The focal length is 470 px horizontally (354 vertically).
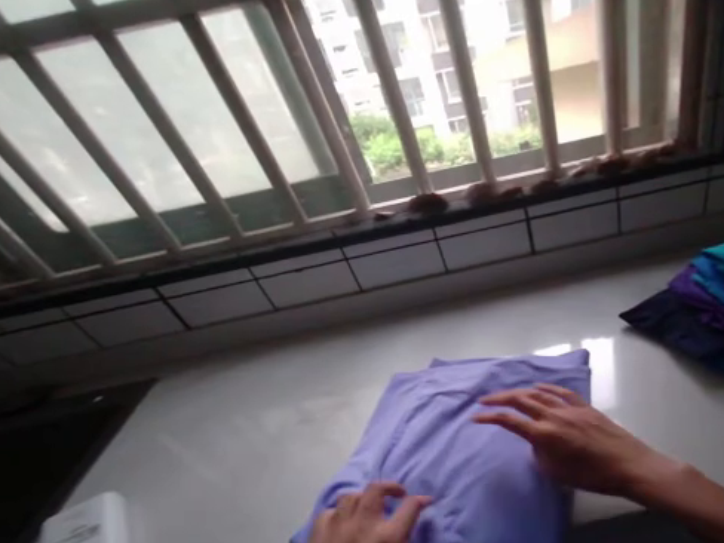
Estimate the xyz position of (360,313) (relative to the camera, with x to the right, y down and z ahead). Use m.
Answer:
(0.001, 0.091, 0.751)

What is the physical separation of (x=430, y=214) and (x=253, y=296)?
338mm

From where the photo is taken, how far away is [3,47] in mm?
659

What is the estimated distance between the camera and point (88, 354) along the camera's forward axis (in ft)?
2.721

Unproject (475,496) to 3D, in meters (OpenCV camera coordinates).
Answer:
(0.094, 0.253, 0.352)

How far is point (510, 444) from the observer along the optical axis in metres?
0.397

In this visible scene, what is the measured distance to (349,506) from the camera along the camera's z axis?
1.021 ft

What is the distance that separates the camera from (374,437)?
1.530 feet

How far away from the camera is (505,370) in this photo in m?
0.511

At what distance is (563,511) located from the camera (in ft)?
1.031

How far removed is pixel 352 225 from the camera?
74.7cm

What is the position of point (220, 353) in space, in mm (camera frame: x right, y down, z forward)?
(-220, 178, 772)

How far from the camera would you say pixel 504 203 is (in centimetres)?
71.9
